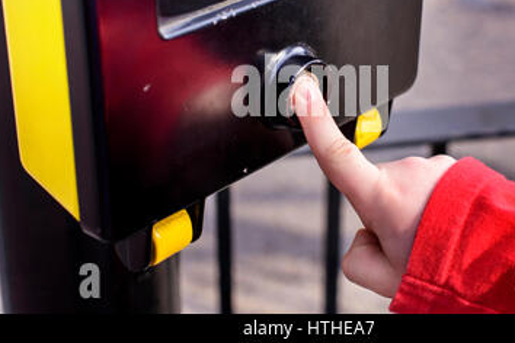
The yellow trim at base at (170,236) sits 74.4 cm from the camera.
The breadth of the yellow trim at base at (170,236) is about 2.0 cm.
